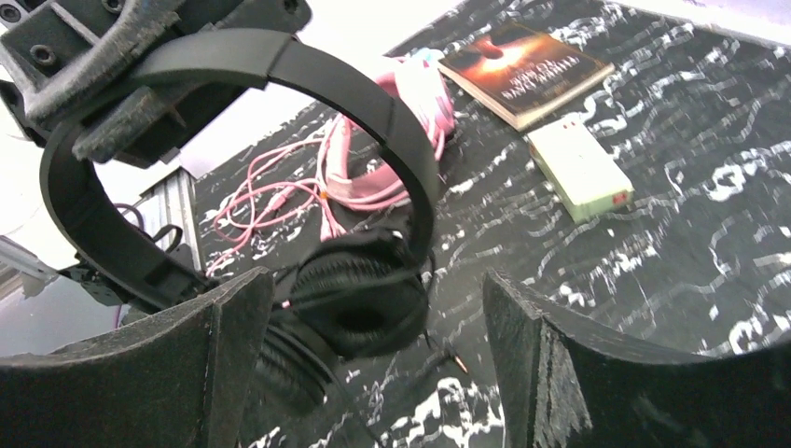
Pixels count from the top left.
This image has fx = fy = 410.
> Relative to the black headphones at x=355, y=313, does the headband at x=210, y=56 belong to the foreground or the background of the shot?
the foreground
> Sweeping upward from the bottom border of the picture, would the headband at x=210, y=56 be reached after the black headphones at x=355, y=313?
yes
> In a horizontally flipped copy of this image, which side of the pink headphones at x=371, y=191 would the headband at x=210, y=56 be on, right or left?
right
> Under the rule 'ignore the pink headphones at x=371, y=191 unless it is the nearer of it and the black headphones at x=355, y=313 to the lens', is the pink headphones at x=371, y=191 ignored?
yes
